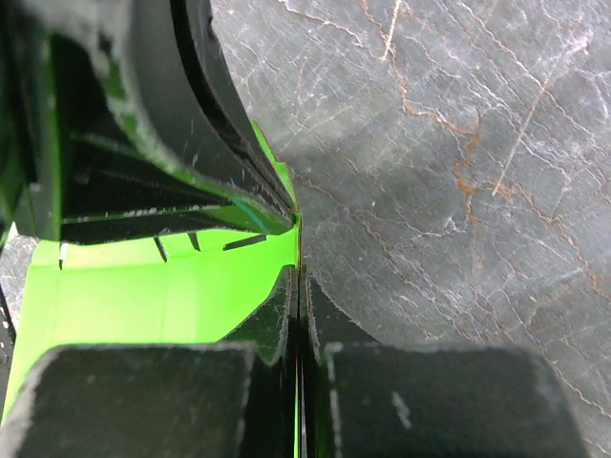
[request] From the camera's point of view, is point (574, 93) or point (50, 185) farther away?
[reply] point (574, 93)
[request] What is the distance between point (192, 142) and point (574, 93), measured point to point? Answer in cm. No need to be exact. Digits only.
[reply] 18
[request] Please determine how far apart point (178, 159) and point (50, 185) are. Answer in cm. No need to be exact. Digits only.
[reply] 3
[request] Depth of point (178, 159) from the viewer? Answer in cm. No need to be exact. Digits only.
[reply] 7
